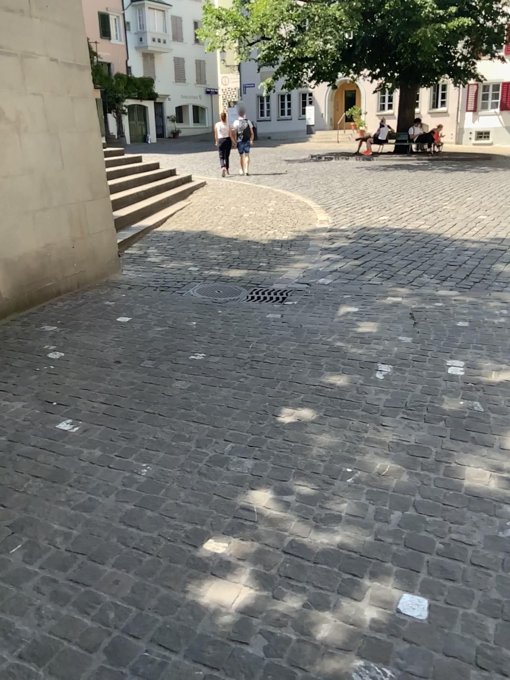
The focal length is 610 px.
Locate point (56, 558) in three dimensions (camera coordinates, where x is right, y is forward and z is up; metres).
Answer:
(-0.66, 2.05, -0.73)

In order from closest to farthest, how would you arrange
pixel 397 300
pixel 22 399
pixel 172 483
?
pixel 172 483 < pixel 22 399 < pixel 397 300

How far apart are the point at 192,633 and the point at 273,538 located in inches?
19.8

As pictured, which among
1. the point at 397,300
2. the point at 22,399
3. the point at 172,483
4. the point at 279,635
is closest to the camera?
the point at 279,635

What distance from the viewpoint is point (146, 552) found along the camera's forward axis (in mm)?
2080

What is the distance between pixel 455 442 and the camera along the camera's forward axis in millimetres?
2822

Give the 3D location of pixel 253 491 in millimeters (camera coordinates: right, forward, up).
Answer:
(-8, 2442, -603)

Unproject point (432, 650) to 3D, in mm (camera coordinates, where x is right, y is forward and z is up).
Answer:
(489, 1700, -857)

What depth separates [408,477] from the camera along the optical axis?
2543 mm

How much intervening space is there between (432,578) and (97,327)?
121 inches

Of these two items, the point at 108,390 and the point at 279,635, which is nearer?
the point at 279,635

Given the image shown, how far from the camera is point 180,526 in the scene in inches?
87.4

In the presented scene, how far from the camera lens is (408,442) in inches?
111

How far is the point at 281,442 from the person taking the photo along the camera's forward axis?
2.82 metres

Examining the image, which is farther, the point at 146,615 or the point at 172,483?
the point at 172,483

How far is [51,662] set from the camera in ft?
5.42

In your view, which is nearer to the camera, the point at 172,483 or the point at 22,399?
the point at 172,483

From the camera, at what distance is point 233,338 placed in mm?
4141

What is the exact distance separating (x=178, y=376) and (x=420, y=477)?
5.12 ft

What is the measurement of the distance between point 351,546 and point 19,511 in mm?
1225

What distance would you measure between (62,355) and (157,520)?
190 centimetres

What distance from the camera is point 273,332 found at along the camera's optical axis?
13.9 ft

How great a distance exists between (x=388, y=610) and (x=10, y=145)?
14.1ft
